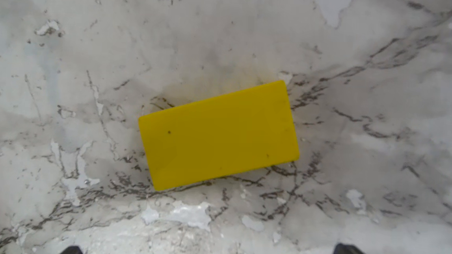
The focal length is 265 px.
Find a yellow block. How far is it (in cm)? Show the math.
Location: (218, 134)
Endpoints: (145, 152), (293, 119)
Span in pixels = sqrt((293 - 145)^2 + (152 - 119)^2) = 152 px
Physical span ≈ 6.0 cm
Distance = focal length * physical span / span in pixels = 265 * 6.0 / 152 = 10.5 cm
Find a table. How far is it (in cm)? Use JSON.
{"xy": [438, 123], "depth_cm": 11.3}
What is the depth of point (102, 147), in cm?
12.6
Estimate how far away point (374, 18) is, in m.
0.111
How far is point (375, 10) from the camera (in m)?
0.111
